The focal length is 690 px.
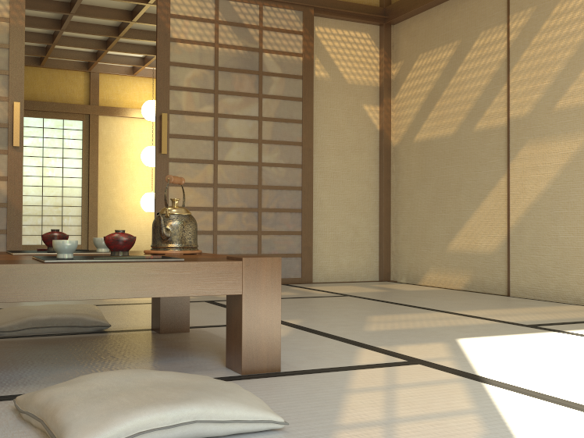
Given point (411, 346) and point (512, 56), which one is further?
point (512, 56)

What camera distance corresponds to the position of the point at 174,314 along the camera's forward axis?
286 centimetres

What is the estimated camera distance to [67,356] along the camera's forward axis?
2309 millimetres

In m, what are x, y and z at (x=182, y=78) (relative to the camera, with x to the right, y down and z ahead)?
(-0.83, -1.06, 5.17)

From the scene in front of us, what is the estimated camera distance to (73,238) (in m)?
10.6

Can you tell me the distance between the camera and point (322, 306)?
12.9 ft

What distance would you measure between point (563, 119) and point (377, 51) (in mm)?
2087

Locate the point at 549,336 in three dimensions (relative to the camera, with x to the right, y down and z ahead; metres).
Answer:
(1.06, 0.49, 2.94)

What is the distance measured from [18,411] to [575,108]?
150 inches

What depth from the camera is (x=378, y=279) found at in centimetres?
607

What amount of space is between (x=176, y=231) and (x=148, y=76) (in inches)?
358

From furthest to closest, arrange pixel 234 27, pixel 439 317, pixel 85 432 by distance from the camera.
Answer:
pixel 234 27, pixel 439 317, pixel 85 432

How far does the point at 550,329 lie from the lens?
3130mm

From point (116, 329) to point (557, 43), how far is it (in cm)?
328

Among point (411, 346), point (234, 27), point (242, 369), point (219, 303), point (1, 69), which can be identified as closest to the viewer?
point (242, 369)

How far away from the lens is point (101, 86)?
10811 mm

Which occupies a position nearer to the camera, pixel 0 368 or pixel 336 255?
pixel 0 368

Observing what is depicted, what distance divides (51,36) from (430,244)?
6.15 metres

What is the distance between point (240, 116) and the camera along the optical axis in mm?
5376

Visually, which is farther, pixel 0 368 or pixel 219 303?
pixel 219 303

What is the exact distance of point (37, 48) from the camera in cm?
968

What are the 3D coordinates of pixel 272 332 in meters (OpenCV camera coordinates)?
(-0.06, 0.34, 2.11)

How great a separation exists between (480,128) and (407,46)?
120 centimetres
